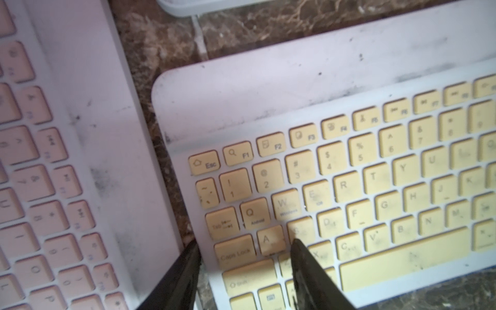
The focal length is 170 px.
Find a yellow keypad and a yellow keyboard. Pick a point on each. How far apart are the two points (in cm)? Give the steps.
Yellow keypad: at (303, 134), depth ≈ 8.6 cm
Yellow keyboard: at (371, 184), depth ≈ 9.3 cm
Difference in the image plane ≈ 4.6 cm
Depth difference = 9.3 - 8.6 = 0.7 cm
Total distance = √(difference in the image plane² + depth difference²) = √(4.6² + 0.7²) = 4.7 cm
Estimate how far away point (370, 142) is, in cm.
8.8
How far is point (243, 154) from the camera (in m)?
0.085
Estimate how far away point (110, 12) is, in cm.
7.3
